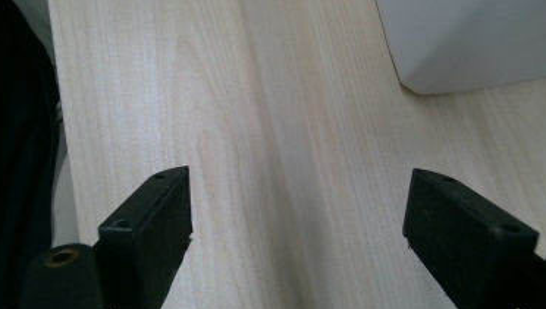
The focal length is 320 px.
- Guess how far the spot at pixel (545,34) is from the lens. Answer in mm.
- 112 mm.
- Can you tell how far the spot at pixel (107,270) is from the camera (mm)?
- 66 mm.
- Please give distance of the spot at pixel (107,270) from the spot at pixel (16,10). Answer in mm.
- 303 mm.
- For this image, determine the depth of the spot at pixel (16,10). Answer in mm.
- 263 mm.
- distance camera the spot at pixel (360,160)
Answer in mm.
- 161 mm.
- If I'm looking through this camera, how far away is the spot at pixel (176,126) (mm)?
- 164 mm.
